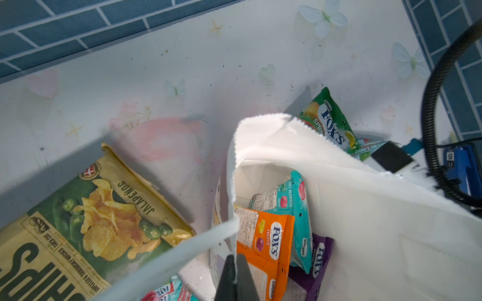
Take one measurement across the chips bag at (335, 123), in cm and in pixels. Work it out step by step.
Physical span ~ 13.1 cm
Endpoints: (311, 101), (358, 145)
Span in the image = sqrt((358 - 311)**2 + (145 - 101)**2) = 64 px
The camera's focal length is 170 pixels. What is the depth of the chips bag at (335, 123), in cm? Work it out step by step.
Depth = focal length * physical span / span in the image = 170 * 13.1 / 64 = 34.8 cm
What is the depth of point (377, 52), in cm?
40.3
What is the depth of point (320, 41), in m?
0.384
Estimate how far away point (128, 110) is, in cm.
32.6
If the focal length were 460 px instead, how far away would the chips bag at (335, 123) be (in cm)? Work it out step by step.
Depth = focal length * physical span / span in the image = 460 * 13.1 / 64 = 94.2 cm
